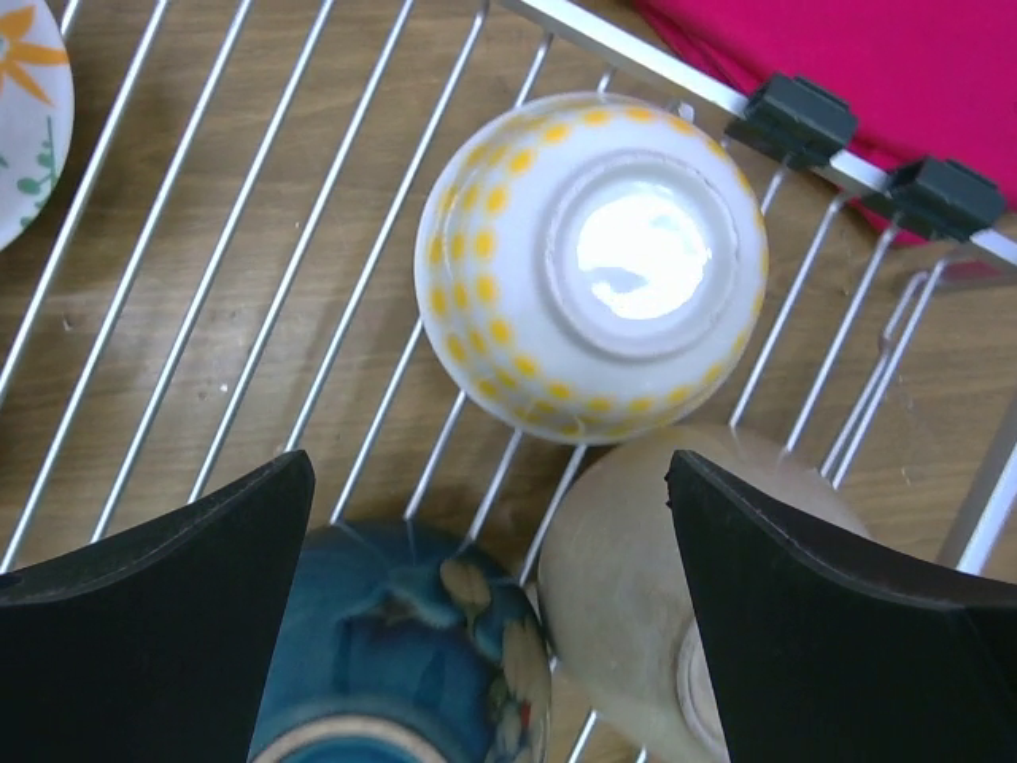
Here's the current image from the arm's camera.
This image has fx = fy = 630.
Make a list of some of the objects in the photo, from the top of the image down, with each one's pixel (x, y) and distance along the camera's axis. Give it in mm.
- red cloth: [938, 78]; 252 mm
- white floral plate: [37, 102]; 186 mm
- white yellow patterned bowl: [590, 267]; 164 mm
- metal dish rack: [982, 515]; 179 mm
- beige bowl: [614, 595]; 181 mm
- blue floral bowl: [399, 641]; 167 mm

